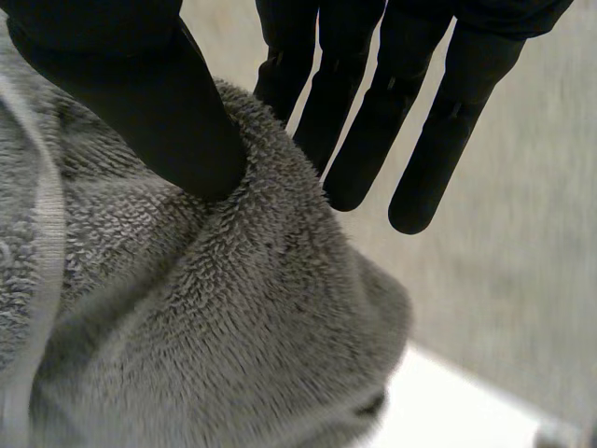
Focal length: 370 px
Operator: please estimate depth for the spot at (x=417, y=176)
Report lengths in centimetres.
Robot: 12.4 centimetres.
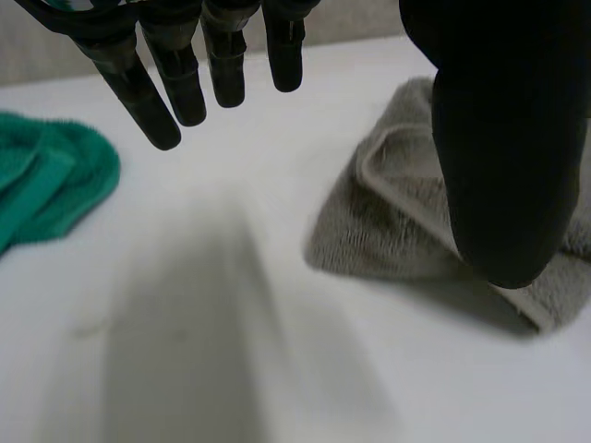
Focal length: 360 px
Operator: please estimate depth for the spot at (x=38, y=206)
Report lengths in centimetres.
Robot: 29.8 centimetres.
